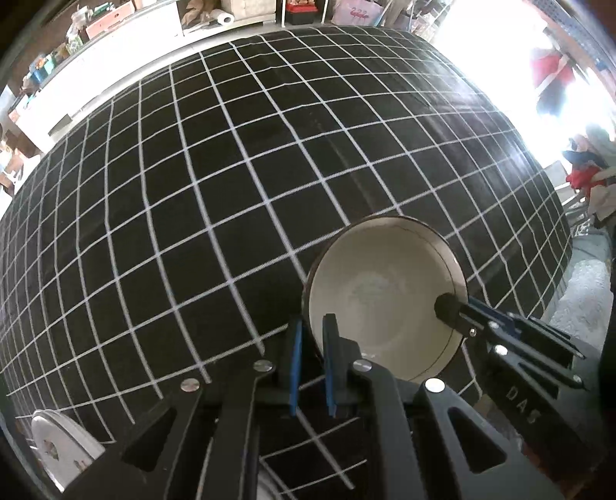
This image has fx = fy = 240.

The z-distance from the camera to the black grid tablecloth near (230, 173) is 17.7cm.
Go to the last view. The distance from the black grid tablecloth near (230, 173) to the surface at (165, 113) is 12.9cm.
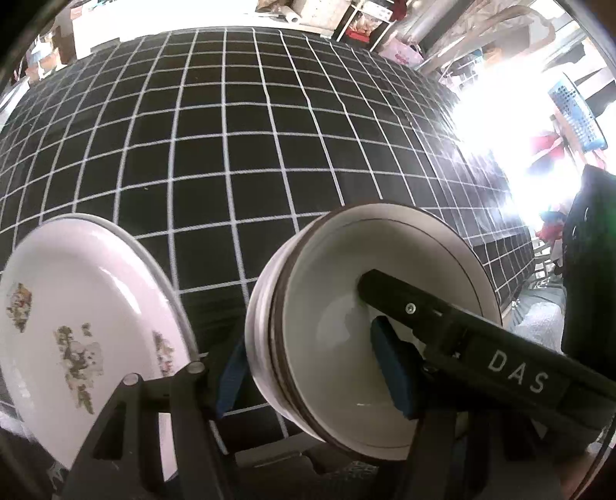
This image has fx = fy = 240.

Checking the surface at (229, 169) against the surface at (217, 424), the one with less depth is the surface at (217, 424).
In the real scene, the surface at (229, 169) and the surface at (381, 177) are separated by 15.1cm, point to point.
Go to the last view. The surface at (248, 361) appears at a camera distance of 9.3cm.
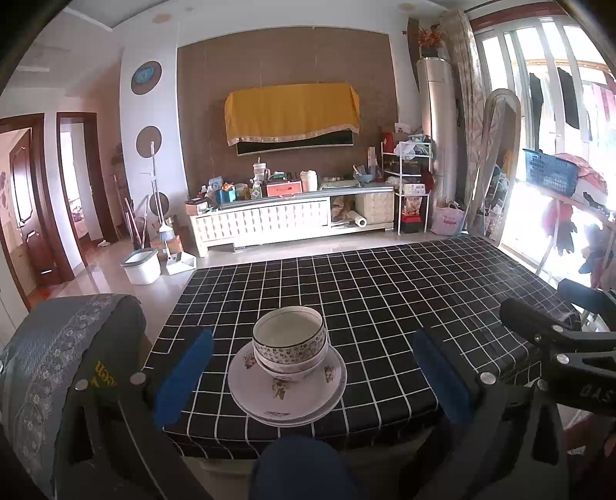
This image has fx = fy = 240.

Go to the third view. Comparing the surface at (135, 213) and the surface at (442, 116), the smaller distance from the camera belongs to the surface at (442, 116).
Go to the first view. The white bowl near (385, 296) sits 14.3cm from the camera.
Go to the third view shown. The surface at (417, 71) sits 156.7cm from the camera.
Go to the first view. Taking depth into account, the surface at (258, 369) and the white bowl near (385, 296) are 9.6cm apart.
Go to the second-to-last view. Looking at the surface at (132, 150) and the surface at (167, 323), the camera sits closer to the surface at (167, 323).
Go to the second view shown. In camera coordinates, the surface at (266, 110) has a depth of 20.0cm.
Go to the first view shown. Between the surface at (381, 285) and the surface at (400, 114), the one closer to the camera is the surface at (381, 285).
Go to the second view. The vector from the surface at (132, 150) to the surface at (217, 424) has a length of 22.0cm.
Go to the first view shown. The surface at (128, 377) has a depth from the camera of 12.8cm.
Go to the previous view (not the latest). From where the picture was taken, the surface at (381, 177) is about 23.0cm away.
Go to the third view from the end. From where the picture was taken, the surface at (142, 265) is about 15.1cm away.
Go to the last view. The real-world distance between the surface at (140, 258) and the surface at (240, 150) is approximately 123.5cm.
